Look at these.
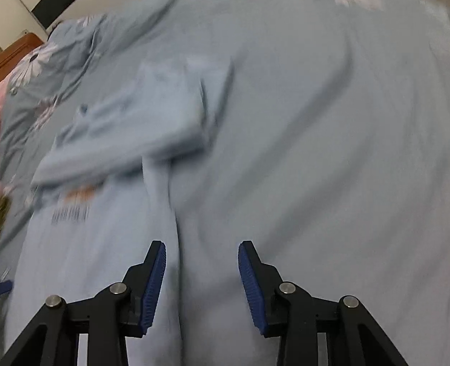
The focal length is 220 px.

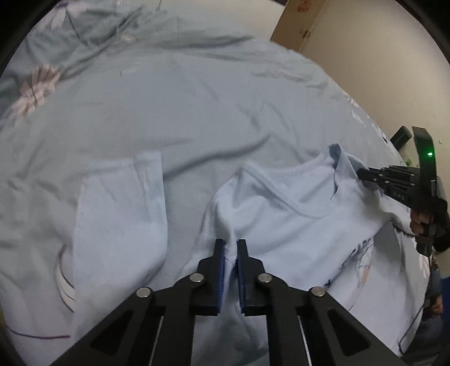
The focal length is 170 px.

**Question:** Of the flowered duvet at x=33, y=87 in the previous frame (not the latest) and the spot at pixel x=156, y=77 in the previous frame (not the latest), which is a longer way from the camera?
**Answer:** The flowered duvet at x=33, y=87 in the previous frame (not the latest)

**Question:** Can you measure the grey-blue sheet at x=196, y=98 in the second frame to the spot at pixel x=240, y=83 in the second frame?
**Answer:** ~5.6 inches

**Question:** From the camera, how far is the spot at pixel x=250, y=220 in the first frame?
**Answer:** ~5.9 inches

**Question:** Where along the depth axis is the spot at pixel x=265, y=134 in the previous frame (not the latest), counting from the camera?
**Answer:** ~7.3 inches

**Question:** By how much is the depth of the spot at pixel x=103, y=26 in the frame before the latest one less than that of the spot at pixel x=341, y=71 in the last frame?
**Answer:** 30.8 inches

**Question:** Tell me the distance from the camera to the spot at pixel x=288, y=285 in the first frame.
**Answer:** ~3.1 inches

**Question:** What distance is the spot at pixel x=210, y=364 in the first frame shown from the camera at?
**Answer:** ~4.1 inches

